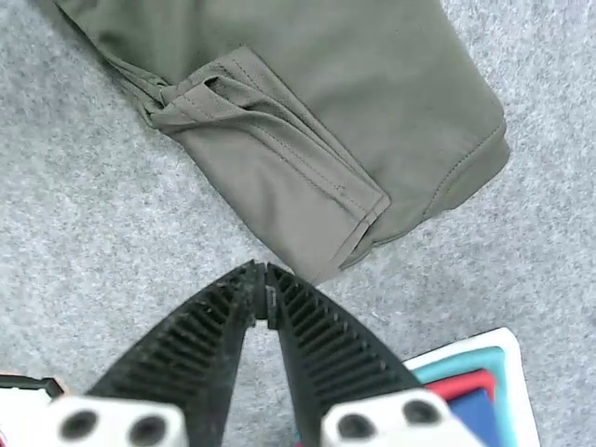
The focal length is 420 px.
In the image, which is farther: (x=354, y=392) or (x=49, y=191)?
(x=49, y=191)

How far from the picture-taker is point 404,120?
0.24 metres

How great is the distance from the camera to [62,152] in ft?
0.74

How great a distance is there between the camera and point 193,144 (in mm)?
229

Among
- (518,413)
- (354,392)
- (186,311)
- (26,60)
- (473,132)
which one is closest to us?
(354,392)

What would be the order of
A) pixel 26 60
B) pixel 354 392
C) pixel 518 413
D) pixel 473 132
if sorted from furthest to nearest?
pixel 518 413 > pixel 473 132 > pixel 26 60 > pixel 354 392

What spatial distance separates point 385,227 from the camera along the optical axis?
0.26m

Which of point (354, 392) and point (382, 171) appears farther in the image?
point (382, 171)

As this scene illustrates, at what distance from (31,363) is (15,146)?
13.4 centimetres

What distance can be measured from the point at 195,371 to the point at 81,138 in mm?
178

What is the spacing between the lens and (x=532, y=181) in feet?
0.84

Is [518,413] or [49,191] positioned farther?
[518,413]

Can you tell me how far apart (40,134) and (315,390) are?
0.21 m

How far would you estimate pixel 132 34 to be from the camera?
0.686ft

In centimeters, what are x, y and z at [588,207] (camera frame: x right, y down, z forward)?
(18.6, -0.7, 26.7)

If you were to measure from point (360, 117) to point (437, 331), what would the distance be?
0.15 metres

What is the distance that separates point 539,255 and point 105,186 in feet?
0.88

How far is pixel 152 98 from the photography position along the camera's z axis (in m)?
0.22

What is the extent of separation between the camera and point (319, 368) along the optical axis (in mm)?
91

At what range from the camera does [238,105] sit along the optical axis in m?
0.23

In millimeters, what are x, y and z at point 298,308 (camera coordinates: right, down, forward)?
(2, 25, 115)

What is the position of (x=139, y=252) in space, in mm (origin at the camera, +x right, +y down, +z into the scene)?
(-89, 20, 246)
